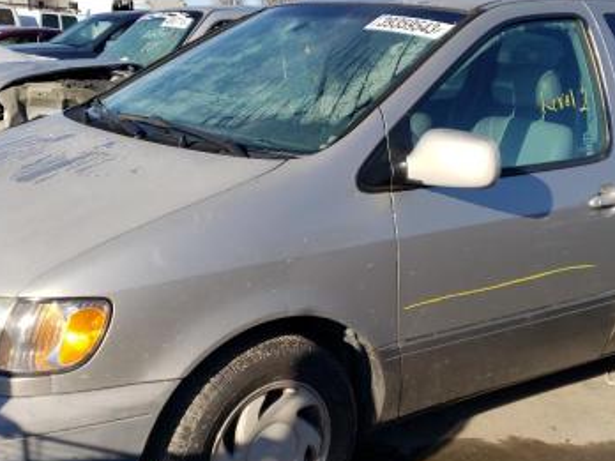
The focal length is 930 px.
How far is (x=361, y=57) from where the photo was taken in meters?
3.39

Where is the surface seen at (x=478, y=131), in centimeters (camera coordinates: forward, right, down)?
(336, 61, -36)

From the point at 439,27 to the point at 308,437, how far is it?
4.99ft

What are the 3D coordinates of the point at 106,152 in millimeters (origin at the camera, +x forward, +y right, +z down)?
(3183, -681, -264)

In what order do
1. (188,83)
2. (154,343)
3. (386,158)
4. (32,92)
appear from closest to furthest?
(154,343), (386,158), (188,83), (32,92)

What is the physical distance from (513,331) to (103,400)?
1.58 meters

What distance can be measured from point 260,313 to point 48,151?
44.3 inches

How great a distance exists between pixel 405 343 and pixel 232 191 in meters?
0.79

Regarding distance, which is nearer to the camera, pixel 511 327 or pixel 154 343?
pixel 154 343

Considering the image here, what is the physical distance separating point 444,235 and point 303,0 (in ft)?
5.09

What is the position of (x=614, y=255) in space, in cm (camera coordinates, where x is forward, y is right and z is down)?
(361, 119, 10)

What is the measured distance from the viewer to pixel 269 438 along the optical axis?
9.37 feet

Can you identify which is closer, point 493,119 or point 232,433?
point 232,433

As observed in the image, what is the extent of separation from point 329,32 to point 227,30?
714 mm

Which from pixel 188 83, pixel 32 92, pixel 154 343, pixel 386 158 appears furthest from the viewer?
pixel 32 92

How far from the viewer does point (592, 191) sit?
137 inches

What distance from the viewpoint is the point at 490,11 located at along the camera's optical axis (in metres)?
3.43

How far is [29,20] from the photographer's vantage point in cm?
3096

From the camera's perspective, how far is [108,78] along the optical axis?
751 centimetres

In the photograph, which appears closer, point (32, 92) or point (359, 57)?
point (359, 57)

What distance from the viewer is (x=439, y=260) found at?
3.05 meters

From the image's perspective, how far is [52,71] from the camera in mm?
7031

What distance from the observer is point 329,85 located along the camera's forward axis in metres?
3.31
